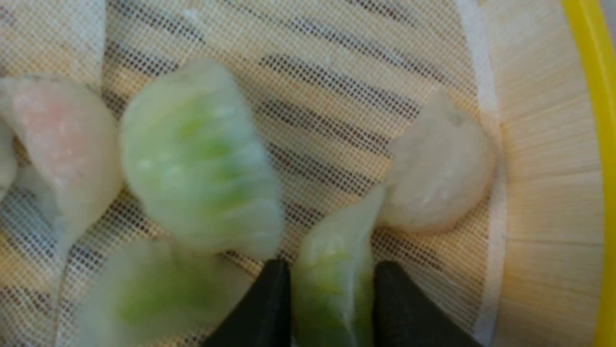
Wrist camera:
1. Pixel (211, 152) or pixel (323, 212): which one is farther away from the camera? Reply in plain English.
I'd go with pixel (323, 212).
2. Say the depth of pixel (48, 211). (in centimeters) Reply in plain English.
Depth: 10.6 centimetres.
3. How far back from the lens is pixel (163, 266), in centimeters? Reply in plain English.
Around 10.9 centimetres.
